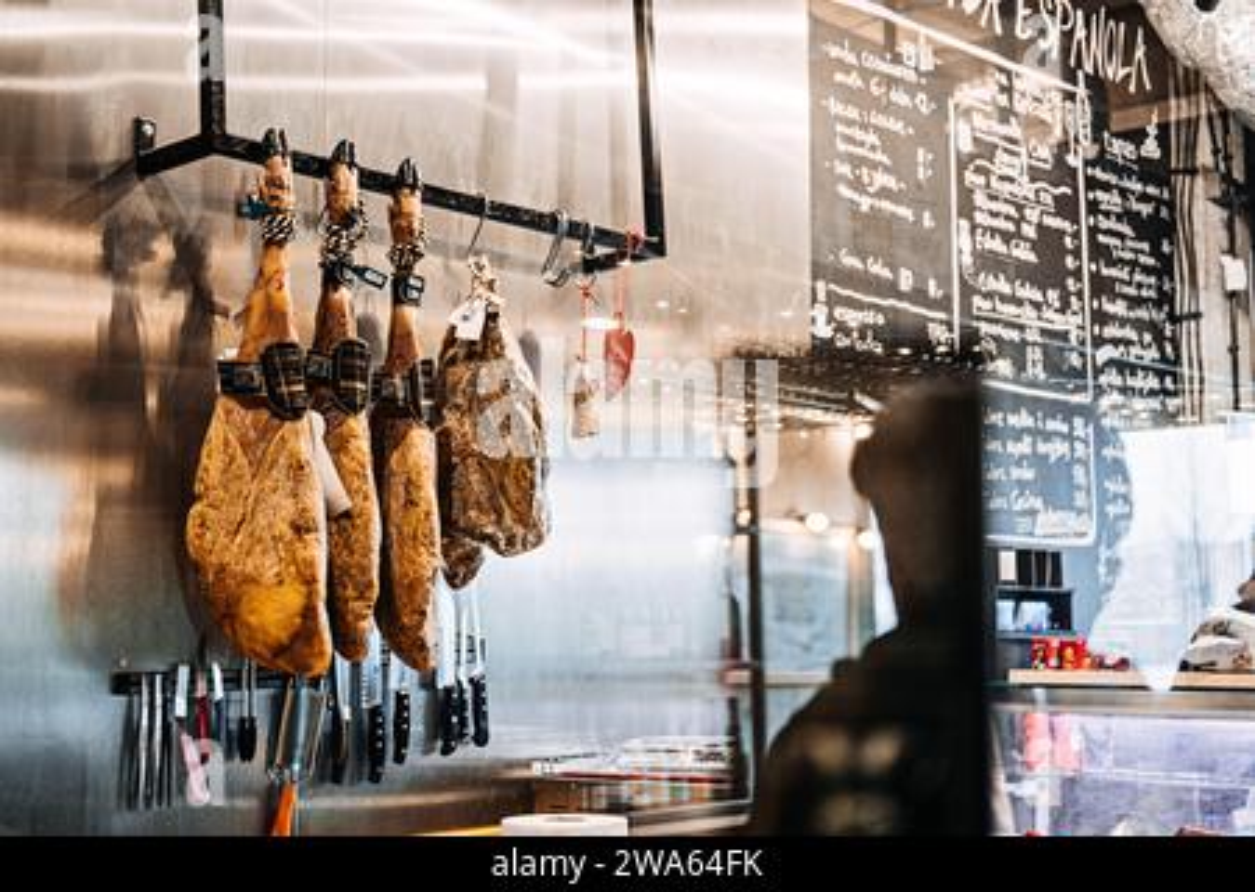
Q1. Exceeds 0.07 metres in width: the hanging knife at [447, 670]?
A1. No

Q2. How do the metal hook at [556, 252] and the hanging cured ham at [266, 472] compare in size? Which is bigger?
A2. The hanging cured ham

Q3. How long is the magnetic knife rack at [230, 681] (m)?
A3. 0.46 metres

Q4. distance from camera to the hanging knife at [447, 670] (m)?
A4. 4.06 metres

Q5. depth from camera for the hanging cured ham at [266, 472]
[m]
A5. 3.51 metres

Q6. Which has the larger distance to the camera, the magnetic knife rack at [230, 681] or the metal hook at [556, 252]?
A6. The metal hook

